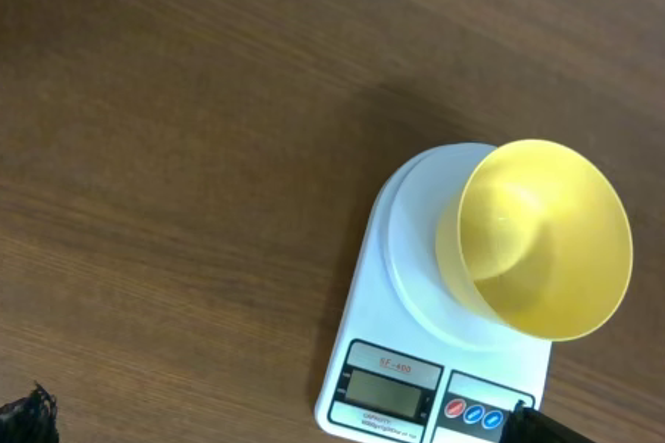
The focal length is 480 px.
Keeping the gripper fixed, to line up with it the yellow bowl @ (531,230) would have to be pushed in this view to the left.
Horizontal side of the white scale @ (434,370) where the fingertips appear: left
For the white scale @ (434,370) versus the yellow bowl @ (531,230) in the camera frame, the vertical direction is down.
